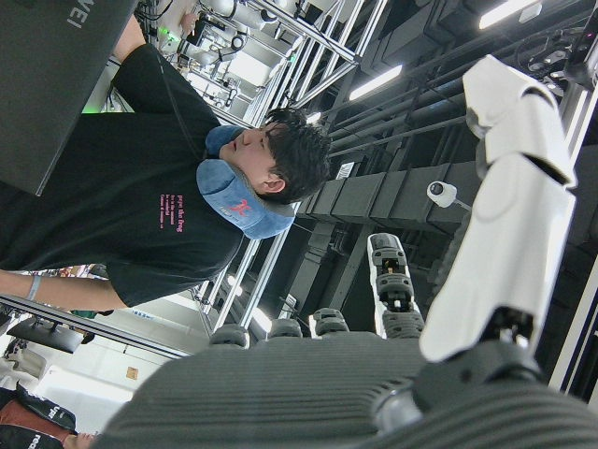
> is the spot at 348,412 nearer to camera compared to the spot at 169,140
Yep
> Give an estimate of the distance between the spot at 169,140 and the spot at 149,281. Give it in m. Round it.
0.31 metres
> Depth of the spot at 333,43 from the viewer? Give it in m. Round it.
2.32 metres
> Can you tell how far the spot at 50,209 is from the camera? Give it in m. Round it.
0.90 metres
> Camera distance of the spot at 149,281? Give it in m. Round it.
0.97 metres
> If you measured straight from the spot at 548,44 to the spot at 348,412 with a ruler, what would you get? Give it in m. Round it.
0.68 metres
